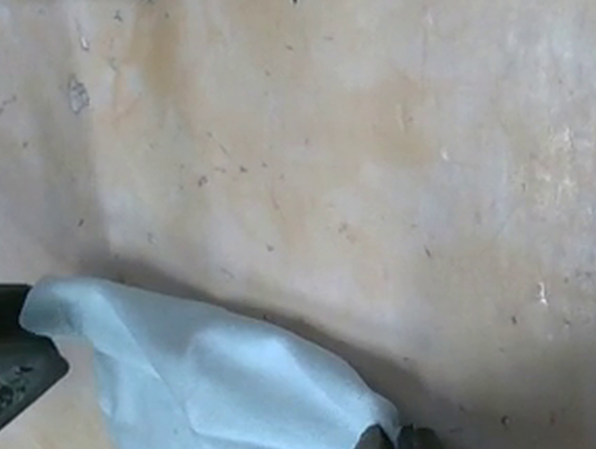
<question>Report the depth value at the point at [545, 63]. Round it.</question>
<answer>Seen from the camera, the point at [545, 63] lies at a depth of 0.11 m.</answer>
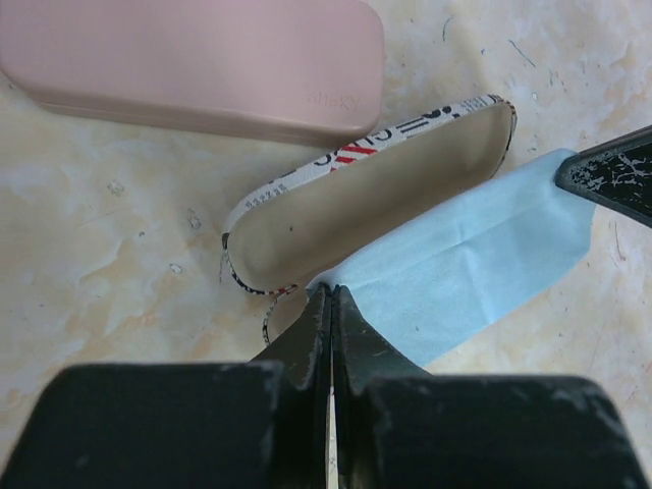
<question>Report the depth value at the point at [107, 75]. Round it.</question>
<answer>Seen from the camera, the point at [107, 75] lies at a depth of 0.16 m.</answer>
